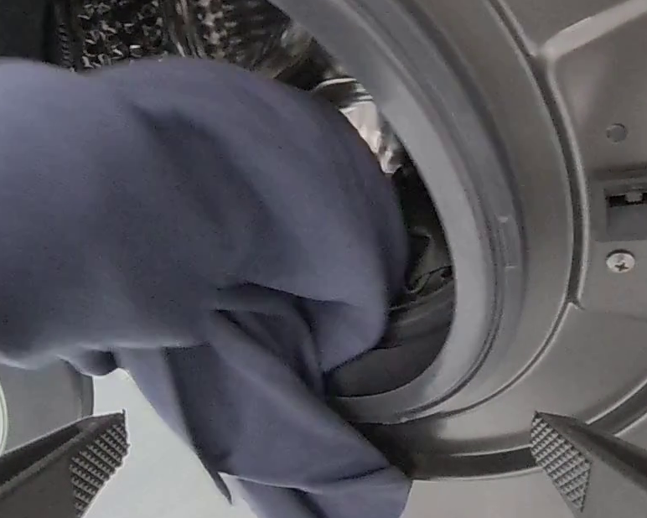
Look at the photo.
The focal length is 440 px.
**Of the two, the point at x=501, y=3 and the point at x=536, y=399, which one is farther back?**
The point at x=536, y=399

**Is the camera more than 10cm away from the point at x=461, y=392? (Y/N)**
Y

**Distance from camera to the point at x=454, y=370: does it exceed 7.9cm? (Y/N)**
Y

